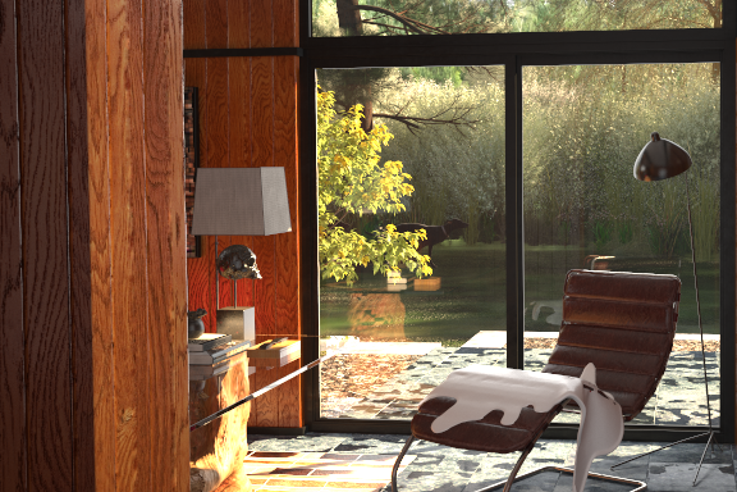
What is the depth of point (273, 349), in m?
4.449
